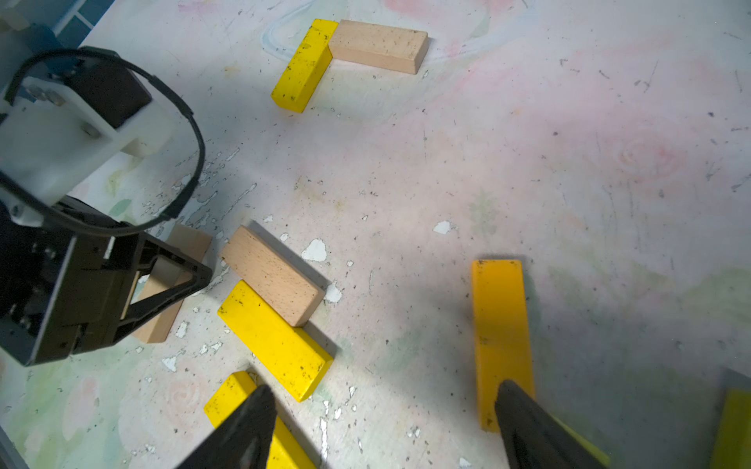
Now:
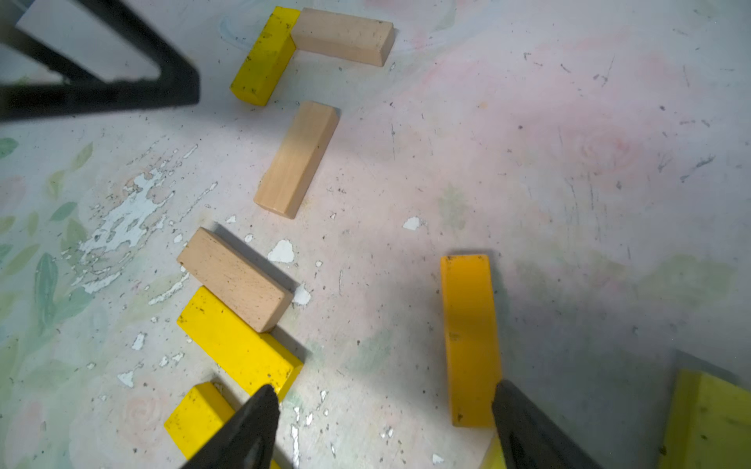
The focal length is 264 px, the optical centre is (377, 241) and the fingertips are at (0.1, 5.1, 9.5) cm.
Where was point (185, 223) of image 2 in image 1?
[226, 221]
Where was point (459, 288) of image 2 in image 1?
[490, 292]
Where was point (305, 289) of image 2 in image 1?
[337, 287]
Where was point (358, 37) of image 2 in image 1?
[392, 46]
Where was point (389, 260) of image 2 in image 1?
[419, 263]
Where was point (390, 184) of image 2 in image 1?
[421, 189]
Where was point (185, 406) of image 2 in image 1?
[223, 392]
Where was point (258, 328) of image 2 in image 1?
[292, 322]
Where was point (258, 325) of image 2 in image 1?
[292, 320]
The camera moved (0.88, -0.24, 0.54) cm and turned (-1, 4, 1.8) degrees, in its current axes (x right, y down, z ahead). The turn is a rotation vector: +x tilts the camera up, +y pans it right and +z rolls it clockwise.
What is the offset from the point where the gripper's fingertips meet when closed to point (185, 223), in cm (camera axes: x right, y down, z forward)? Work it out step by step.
Same point in image 1: (226, 221)
Lens distortion: small
Without the rotation = (226, 221) rotated by (1, -4, -1.8) degrees = (200, 221)
Parallax in x = 200 - 185 = 15 px
Pixels from centre = 200 - 377 = -177 px
Depth = (focal length * move right - pixels from centre * move ahead) / parallax = (264 * 0.88 - (-177) * 0.54) / 15 = (232.32 - (-95.58)) / 15 = 327.9 / 15 = 21.9 cm
Right of the camera = (x - centre x) * depth / focal length = (185 - 377) * 21.9 / 264 = -15.9 cm
Down from the camera = (y - centre y) * depth / focal length = (223 - 241) * 21.9 / 264 = -1.5 cm
Offset = (right, down, depth) - fingertips = (-15.9, -1.5, 21.9) - (0.1, 5.1, 9.5) = (-16.0, -6.6, 12.4) cm
Between the fingers? no
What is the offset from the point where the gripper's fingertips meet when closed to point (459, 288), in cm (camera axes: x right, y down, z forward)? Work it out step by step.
Same point in image 1: (490, 292)
Lens distortion: small
Without the rotation = (490, 292) rotated by (1, -4, -1.8) degrees = (470, 283)
Parallax in x = 470 - 459 = 11 px
Pixels from centre = 470 - 377 = 93 px
Depth = (focal length * move right - pixels from centre * move ahead) / parallax = (264 * 0.88 - 93 * 0.54) / 11 = (232.32 - 50.22) / 11 = 182.1 / 11 = 16.6 cm
Right of the camera: about 5.1 cm
Down from the camera: about 2.7 cm
Offset = (right, down, depth) - fingertips = (5.1, 2.7, 16.6) - (0.1, 5.1, 9.5) = (5.0, -2.4, 7.1) cm
Between the fingers? no
